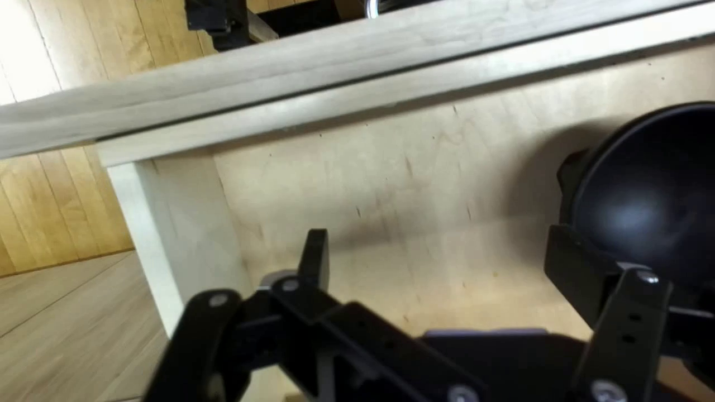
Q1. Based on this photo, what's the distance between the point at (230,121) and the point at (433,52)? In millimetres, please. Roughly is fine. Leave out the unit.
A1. 89

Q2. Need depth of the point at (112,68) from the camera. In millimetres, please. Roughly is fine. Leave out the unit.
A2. 937

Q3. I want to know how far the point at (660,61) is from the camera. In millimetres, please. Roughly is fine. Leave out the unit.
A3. 253

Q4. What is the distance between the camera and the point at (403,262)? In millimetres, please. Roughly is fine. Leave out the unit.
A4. 287

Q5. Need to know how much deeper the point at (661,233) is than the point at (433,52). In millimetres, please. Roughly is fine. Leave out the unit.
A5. 89

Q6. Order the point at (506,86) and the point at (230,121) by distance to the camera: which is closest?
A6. point at (230,121)

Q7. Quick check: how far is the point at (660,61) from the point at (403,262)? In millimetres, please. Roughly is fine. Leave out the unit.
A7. 206

